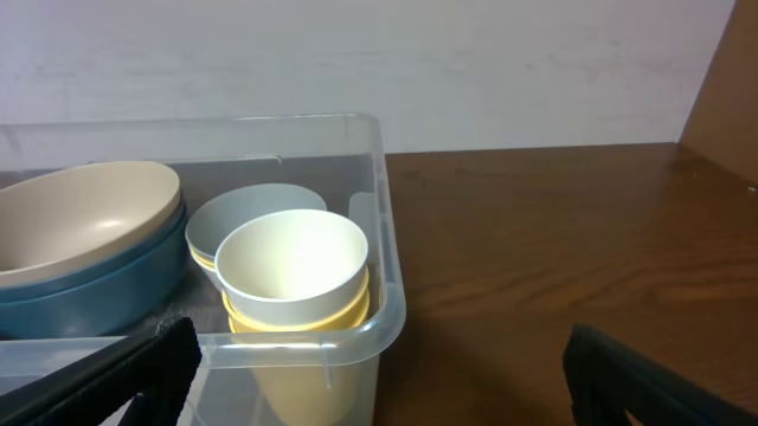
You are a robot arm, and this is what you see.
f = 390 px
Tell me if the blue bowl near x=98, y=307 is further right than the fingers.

no

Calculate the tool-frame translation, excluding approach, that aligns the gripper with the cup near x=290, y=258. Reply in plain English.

Aligning the claw with the cup near x=290, y=258 in the gripper frame takes 50 mm left and 47 mm down.

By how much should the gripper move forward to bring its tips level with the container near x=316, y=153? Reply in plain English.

In the pointing direction, the distance still to close between the jaws and the container near x=316, y=153 is 301 mm.

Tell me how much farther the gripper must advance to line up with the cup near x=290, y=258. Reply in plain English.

Counting only the direction the gripper points, the cup near x=290, y=258 is ahead of the jaw tips by 121 mm.

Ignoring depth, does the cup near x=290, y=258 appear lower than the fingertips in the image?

No.

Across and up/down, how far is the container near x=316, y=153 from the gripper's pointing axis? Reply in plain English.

The alignment correction needed for the container near x=316, y=153 in the gripper's own frame is 61 mm left and 35 mm down.

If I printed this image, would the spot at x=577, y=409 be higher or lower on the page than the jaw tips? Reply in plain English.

The spot at x=577, y=409 is lower in the image.

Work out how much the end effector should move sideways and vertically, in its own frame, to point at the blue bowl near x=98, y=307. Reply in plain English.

Aligning the claw with the blue bowl near x=98, y=307 in the gripper's own frame takes 202 mm left and 107 mm down.

